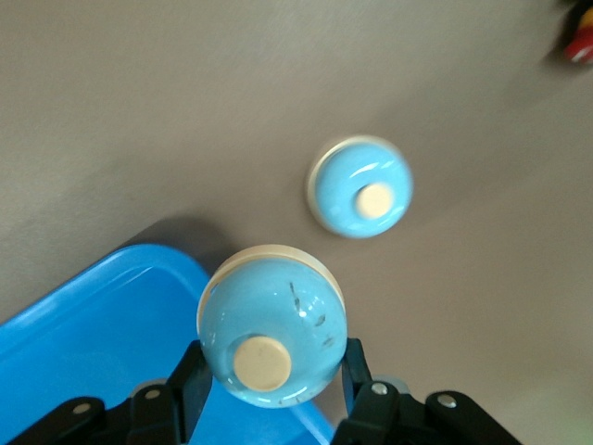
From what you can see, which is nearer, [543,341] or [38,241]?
[38,241]

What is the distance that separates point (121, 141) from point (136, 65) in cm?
4.4

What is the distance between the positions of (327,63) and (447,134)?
9.3cm

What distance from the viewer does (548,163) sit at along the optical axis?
0.254m

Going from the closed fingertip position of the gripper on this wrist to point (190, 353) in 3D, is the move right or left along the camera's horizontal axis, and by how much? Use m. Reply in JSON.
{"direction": "left", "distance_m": 0.032}

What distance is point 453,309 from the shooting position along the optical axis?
0.284 m

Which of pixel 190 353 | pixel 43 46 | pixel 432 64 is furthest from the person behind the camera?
pixel 432 64

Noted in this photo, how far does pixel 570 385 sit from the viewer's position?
0.329 meters

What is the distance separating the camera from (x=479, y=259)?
272mm

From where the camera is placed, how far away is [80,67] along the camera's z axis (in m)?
0.198

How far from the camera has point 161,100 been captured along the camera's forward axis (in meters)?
0.209

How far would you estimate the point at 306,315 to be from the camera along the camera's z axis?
12.3 centimetres

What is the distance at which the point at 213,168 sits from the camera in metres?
0.225

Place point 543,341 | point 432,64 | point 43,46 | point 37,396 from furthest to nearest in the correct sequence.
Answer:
point 543,341 > point 37,396 > point 432,64 > point 43,46

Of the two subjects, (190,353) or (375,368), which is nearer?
(190,353)

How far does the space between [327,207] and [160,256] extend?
10.2cm

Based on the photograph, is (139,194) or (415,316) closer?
(139,194)

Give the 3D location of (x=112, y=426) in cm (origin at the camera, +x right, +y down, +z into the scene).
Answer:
(-5.4, 5.9, 10.4)

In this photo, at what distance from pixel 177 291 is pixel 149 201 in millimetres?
63

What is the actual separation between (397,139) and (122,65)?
0.171 metres

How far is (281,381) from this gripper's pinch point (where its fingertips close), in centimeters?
4.6

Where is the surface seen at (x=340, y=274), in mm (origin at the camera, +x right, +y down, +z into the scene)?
(30, 37, 261)

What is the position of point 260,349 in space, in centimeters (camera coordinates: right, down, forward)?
(-1.2, 4.1, 11.8)

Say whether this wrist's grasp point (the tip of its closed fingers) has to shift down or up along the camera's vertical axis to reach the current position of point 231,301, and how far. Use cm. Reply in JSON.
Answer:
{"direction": "up", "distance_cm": 3.3}

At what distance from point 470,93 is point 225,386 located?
0.223m

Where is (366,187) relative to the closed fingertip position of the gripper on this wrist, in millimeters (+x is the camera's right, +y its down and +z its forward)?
(48, -80, 34)

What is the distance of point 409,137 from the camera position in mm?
235
